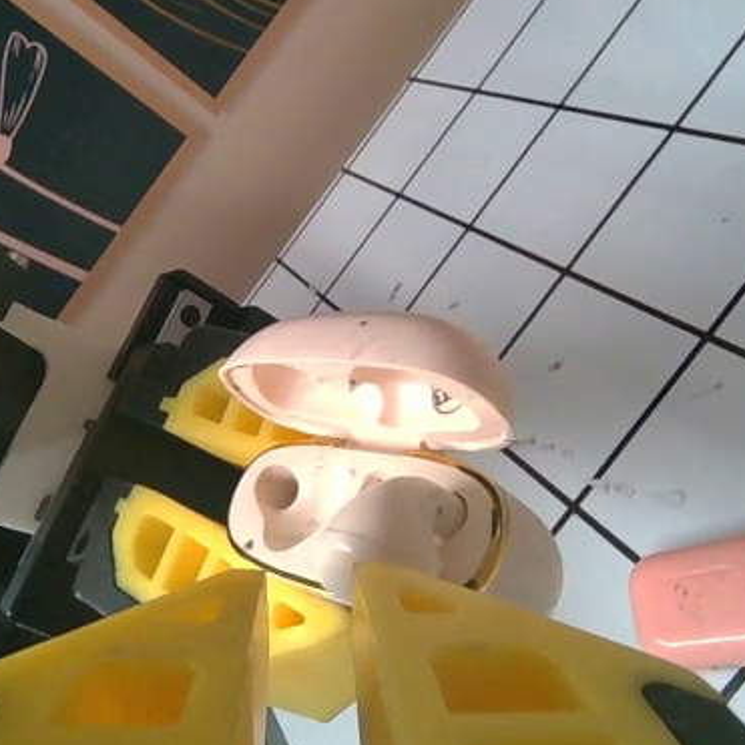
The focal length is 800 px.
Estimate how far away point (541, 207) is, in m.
0.494
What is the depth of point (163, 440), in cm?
18.3
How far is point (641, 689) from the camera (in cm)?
6.1
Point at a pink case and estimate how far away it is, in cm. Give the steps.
Pixel: (719, 603)
Edge pixels: (708, 542), (728, 665)
Size in the image = sqrt((728 - 708)**2 + (665 - 542)**2) = 125 px
Physical size ~ 4.3 cm
Distance from the camera = focal length * physical size / size in the image = 800 * 4.3 / 125 = 27.5 cm
